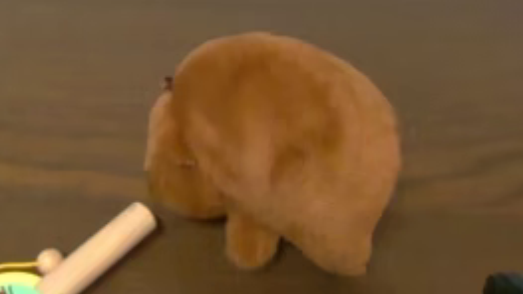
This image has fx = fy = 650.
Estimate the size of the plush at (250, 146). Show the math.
Real span ≈ 10.5 cm
Edge pixels: (152, 112), (390, 196)
Apparent span = √((390 − 152)² + (196 − 112)²) = 252 px
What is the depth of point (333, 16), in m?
0.45
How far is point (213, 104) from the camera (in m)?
0.26
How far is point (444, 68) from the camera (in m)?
0.40
